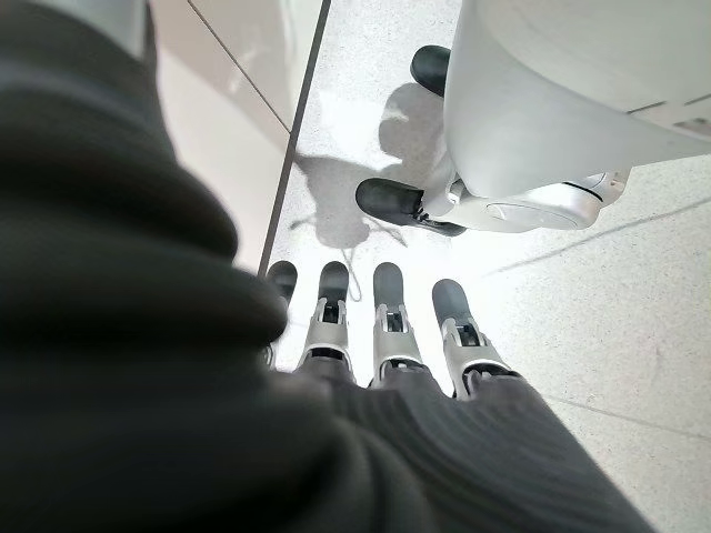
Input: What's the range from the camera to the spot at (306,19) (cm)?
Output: Approximately 46.0 cm.
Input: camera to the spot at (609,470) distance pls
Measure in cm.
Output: Approximately 49.6 cm.
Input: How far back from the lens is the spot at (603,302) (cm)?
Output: Approximately 49.6 cm.
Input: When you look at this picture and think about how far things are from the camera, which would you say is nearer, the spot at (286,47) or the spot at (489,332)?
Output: The spot at (286,47).
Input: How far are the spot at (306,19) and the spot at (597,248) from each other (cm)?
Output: Approximately 53.8 cm.
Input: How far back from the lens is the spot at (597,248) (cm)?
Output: Approximately 49.6 cm.
